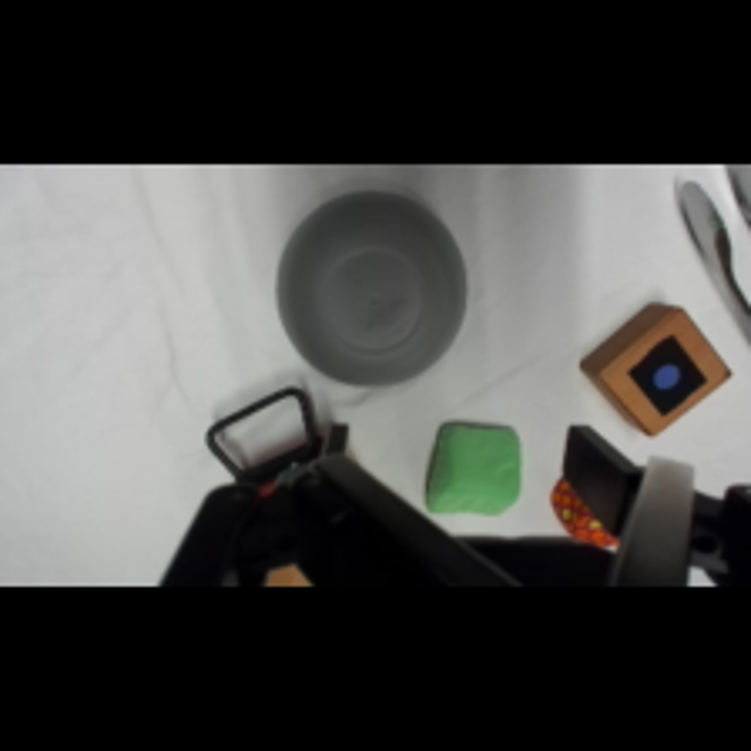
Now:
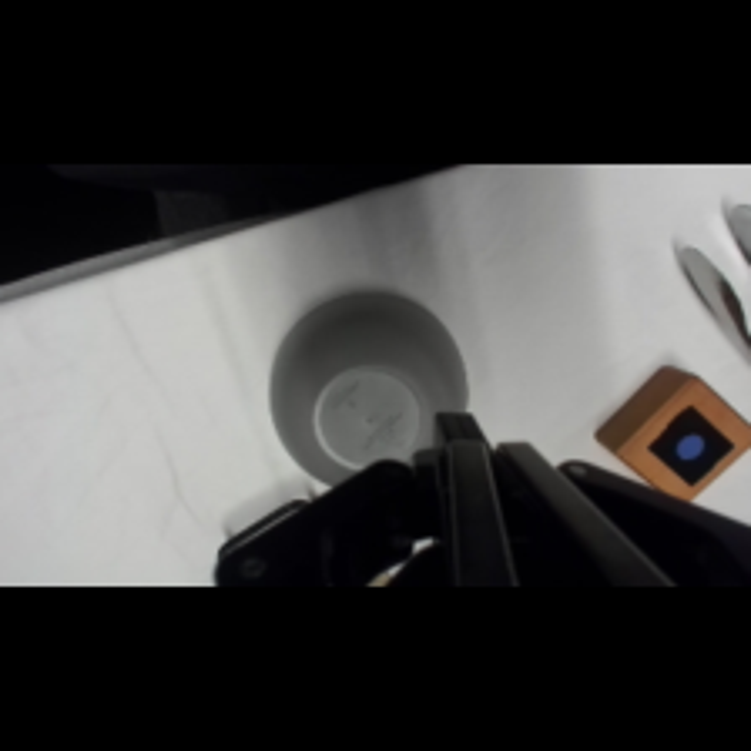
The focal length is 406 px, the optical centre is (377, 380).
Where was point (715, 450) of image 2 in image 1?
[689, 383]
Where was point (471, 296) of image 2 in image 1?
[480, 209]
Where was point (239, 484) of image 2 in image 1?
[236, 372]
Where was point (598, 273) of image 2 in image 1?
[602, 202]
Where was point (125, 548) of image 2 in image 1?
[116, 425]
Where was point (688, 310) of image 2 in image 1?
[681, 250]
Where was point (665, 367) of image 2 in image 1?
[652, 303]
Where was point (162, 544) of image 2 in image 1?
[153, 425]
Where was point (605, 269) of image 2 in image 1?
[608, 199]
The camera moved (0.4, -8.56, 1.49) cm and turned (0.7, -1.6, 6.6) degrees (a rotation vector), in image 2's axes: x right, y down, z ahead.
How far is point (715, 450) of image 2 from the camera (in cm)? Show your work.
In image 1: (689, 383)
Lens distortion: small
With the camera's turn undone = (689, 383) rotated by (-0.7, 1.6, -6.6) degrees = (706, 351)
Disparity in y = 351 - 450 = -99 px
Pixels from centre = 351 - 380 = -29 px
Depth = (focal length · move down - pixels from centre · move ahead) / disparity = (406 · (-8.56) - (-29) · 1.49) / (-99) = (-3475.36 - (-43.21)) / (-99) = -3432.15 / (-99) = 34.7 cm
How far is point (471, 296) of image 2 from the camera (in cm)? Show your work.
In image 1: (480, 209)
Lens distortion: small
With the camera's turn undone = (480, 209) rotated by (-0.7, 1.6, -6.6) degrees = (471, 202)
Disparity in y = 202 - 296 = -94 px
Pixels from centre = 202 - 380 = -178 px
Depth = (focal length · move down - pixels from centre · move ahead) / disparity = (406 · (-8.56) - (-178) · 1.49) / (-94) = (-3475.36 - (-265.22)) / (-94) = -3210.14 / (-94) = 34.2 cm
